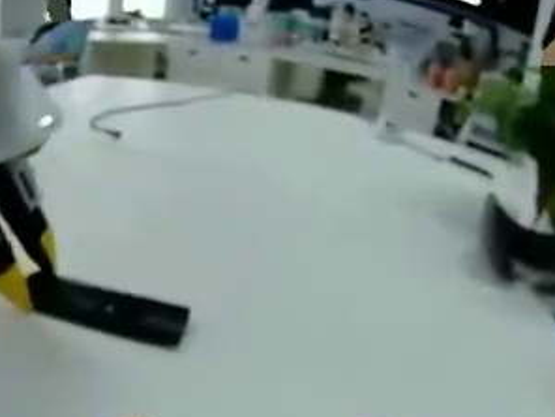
Tell me the distance between the camera and the spot at pixel (130,288). Roughly is fine. That's 33 cm.
If you measured from the camera, would the spot at pixel (10,386) or the spot at pixel (546,106) be closer? That would be the spot at pixel (10,386).
Say which is nearer to the lens: the spot at pixel (377,389) or the spot at pixel (235,226). The spot at pixel (377,389) is closer to the camera.
